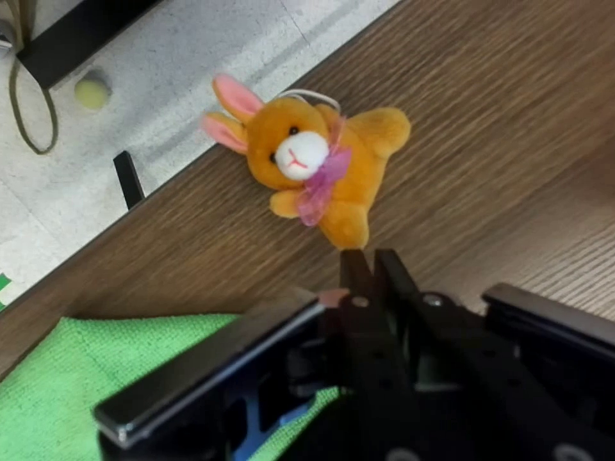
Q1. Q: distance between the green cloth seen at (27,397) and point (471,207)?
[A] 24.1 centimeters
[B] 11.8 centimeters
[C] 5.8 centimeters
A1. A

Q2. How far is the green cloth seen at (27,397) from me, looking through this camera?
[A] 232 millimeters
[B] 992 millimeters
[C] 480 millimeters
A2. A

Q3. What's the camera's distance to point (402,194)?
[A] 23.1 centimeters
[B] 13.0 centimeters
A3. A

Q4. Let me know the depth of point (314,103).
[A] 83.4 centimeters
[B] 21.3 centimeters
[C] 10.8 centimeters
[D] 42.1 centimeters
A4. B

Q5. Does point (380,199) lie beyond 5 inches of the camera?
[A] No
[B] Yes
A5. B

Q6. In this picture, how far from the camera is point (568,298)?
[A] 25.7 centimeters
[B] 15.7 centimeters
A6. A

